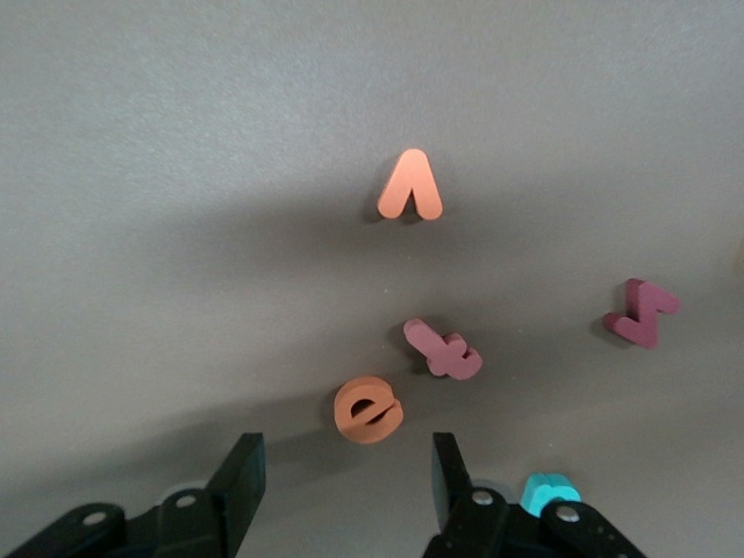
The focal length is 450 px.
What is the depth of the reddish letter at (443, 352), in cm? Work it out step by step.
Physical size ≈ 3.4 cm
Endpoints: (409, 320), (470, 377)
Apparent size = √((470 - 409)² + (377 - 320)²) = 83 px
Depth = focal length × physical size / apparent size = 450 × 3.4 / 83 = 18.4 cm
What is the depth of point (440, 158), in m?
0.164
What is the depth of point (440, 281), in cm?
17.5
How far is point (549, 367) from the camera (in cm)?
19.1
